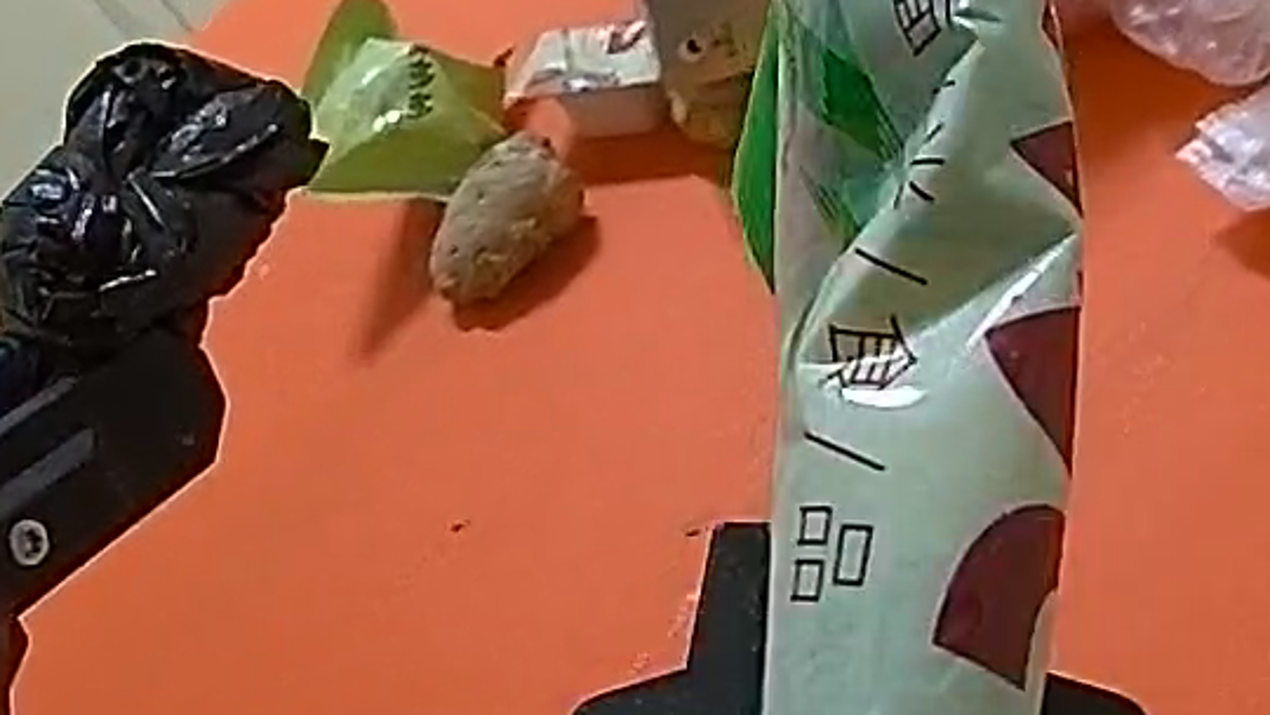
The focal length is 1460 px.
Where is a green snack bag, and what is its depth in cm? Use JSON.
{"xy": [405, 123], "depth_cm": 38.0}
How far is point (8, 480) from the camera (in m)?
0.134
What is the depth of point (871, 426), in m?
0.068
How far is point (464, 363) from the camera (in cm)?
35.5
